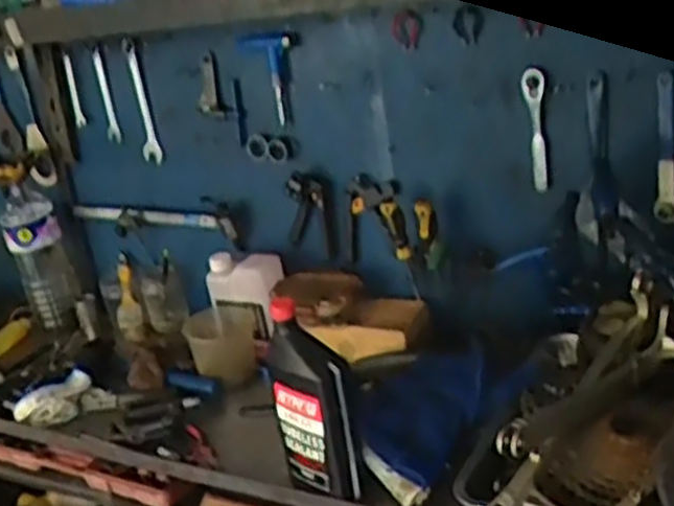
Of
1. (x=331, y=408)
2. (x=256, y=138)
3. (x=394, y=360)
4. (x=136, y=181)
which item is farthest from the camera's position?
(x=136, y=181)

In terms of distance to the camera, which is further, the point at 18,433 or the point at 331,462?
the point at 18,433

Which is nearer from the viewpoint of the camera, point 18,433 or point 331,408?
point 331,408

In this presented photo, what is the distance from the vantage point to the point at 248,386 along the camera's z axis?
4.417 ft

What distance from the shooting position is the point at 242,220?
142.4cm

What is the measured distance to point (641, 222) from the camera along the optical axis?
3.585 feet

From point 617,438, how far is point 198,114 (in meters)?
0.860

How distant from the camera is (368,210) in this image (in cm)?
130.5

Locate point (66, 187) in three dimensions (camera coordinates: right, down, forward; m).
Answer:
(-0.527, -0.127, 1.618)

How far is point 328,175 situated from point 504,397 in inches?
19.08

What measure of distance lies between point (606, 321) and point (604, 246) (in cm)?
11.5

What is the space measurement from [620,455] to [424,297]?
0.504 m

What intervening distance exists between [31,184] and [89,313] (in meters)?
0.269

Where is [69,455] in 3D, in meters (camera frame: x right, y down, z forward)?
(-0.425, 0.321, 1.318)

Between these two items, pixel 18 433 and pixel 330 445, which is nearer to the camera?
pixel 330 445

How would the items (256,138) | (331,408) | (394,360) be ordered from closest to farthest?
(331,408), (394,360), (256,138)

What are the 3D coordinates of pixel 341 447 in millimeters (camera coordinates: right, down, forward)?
(5, 234, 993)

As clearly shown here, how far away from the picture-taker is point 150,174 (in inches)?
59.18

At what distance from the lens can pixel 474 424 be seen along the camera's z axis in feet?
3.489

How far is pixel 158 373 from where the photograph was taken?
1351mm

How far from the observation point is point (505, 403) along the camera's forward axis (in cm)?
105.0

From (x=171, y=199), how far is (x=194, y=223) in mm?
63

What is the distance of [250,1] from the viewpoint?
107.0cm
